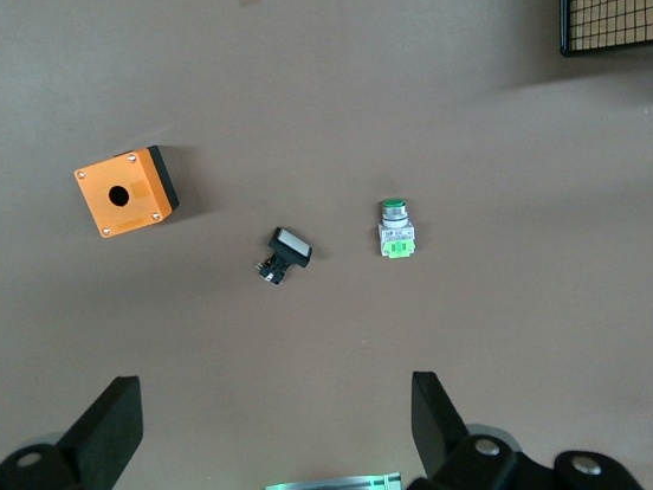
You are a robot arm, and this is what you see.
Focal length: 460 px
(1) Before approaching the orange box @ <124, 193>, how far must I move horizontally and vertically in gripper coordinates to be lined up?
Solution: 18.7 cm left and 5.2 cm up
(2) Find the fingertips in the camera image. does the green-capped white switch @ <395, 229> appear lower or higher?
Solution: higher
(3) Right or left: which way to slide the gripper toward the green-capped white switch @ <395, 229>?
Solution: right
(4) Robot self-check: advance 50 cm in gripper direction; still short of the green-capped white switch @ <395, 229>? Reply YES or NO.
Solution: NO
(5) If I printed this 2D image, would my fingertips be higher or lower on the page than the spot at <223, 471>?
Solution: higher
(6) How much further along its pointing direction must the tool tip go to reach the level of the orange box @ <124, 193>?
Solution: 32.9 cm
